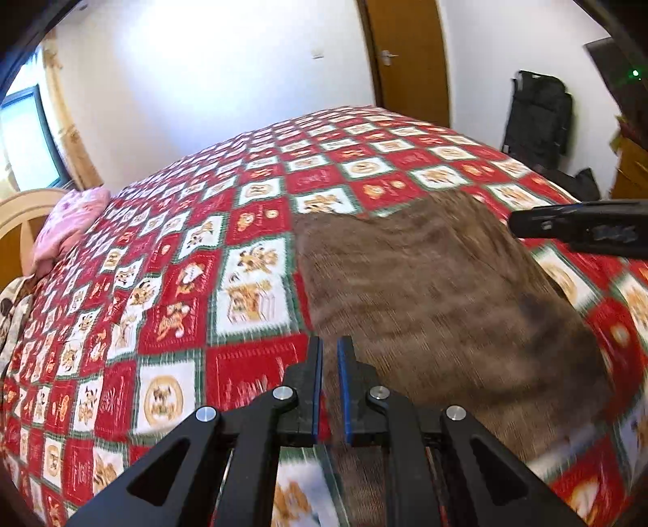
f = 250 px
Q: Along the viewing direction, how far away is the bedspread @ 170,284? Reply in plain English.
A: About 264 mm.
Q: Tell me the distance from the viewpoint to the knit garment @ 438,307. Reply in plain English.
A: It's 155 mm away.
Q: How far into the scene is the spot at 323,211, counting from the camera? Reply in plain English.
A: That's 295 mm.
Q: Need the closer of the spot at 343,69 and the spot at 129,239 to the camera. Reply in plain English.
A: That's the spot at 129,239.
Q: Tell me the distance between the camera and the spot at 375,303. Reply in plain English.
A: Close to 167 mm.
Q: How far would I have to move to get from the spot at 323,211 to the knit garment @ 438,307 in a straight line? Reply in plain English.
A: Close to 190 mm.
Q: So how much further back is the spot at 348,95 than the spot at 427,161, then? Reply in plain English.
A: About 982 mm.
